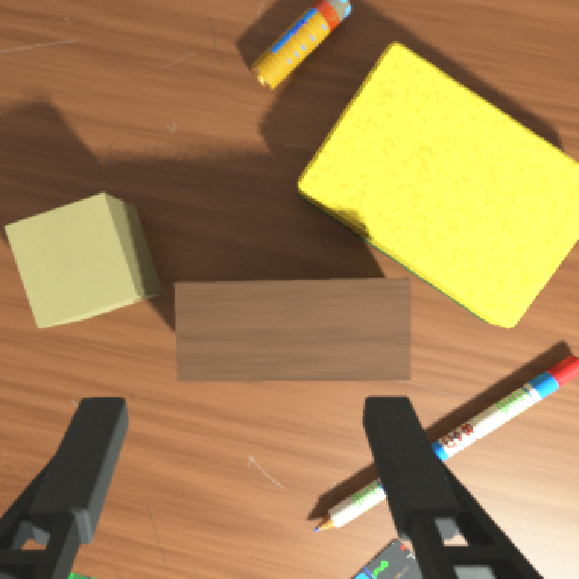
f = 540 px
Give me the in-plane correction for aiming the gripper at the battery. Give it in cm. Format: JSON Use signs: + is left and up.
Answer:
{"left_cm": -2.6, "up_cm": 7.4}
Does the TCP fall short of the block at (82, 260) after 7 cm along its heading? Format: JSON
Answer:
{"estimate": true}
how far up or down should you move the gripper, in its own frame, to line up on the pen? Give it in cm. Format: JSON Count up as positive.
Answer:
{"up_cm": -9.3}
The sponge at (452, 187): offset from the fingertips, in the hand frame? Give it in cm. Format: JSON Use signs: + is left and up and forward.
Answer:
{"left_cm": -8.8, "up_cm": 1.7, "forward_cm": 13.4}
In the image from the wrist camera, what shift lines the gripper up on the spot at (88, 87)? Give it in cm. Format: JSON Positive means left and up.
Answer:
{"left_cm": 7.6, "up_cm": 5.3}
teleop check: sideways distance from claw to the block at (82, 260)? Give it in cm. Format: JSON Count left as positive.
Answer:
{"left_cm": 6.7}
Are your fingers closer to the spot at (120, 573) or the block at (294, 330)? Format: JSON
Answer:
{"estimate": "block at (294, 330)"}
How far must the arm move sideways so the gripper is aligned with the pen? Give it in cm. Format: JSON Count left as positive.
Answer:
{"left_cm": -10.2}
